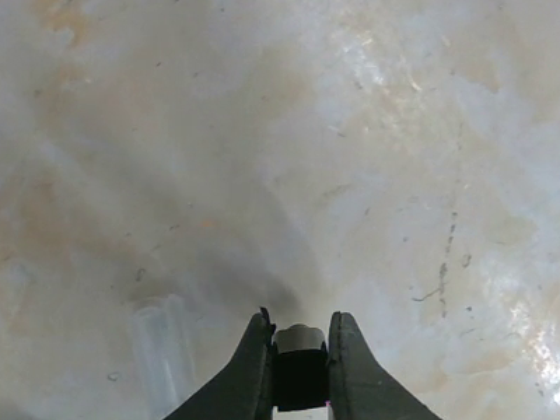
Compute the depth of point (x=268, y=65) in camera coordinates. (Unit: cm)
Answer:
14.4 centimeters
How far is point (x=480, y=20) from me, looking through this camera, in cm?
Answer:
15.5 centimeters
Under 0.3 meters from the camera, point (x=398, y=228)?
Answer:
yes
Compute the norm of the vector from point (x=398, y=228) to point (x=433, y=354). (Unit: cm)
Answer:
4.4 centimeters
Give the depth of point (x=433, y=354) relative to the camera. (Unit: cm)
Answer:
18.0 centimeters
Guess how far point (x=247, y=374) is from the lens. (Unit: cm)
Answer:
10.2 centimeters
